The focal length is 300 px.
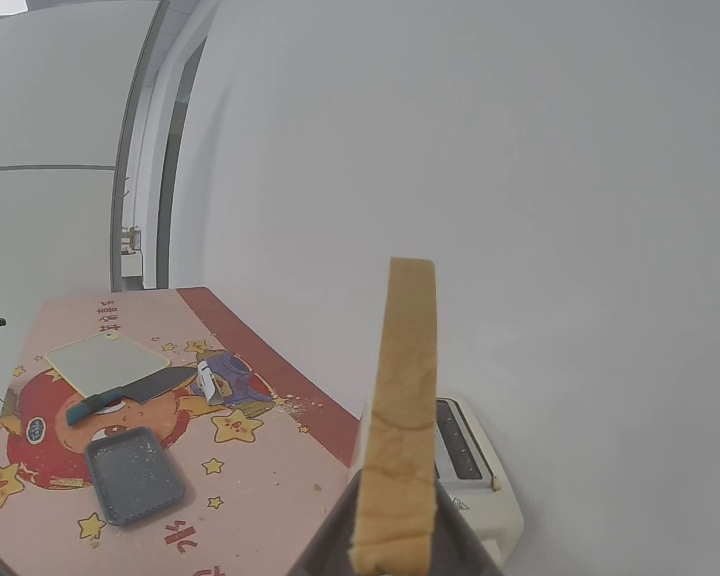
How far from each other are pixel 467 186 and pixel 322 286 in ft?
1.08

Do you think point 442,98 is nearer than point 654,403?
No

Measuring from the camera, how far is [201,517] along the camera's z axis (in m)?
0.28

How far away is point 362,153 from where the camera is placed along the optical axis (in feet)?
1.63

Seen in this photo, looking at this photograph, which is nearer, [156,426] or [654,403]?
[654,403]

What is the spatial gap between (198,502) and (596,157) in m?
0.60

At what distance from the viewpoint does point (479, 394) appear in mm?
348

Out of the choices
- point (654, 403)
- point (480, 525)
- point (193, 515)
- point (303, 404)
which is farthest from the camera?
point (303, 404)

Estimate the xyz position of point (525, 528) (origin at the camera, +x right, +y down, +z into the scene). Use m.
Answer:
(0.213, 0.322, 0.289)

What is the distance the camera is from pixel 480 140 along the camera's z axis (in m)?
0.34

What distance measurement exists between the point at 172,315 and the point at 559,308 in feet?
3.08

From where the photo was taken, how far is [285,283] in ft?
2.24

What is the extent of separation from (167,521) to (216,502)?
66mm

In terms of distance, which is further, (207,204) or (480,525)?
(207,204)

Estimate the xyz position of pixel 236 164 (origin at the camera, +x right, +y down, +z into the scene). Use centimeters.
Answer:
(-39.6, -39.1, 90.3)

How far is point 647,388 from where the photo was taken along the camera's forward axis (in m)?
0.20

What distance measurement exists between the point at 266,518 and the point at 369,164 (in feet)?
1.75

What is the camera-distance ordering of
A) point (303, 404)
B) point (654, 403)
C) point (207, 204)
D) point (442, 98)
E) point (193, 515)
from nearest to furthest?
point (654, 403)
point (193, 515)
point (442, 98)
point (303, 404)
point (207, 204)

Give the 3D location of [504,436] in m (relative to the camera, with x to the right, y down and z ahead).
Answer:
(0.178, 0.185, 0.321)

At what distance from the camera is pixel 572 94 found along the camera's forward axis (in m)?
0.25

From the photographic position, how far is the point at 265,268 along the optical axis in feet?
2.47

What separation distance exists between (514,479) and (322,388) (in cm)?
39.7

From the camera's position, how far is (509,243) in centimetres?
32.2
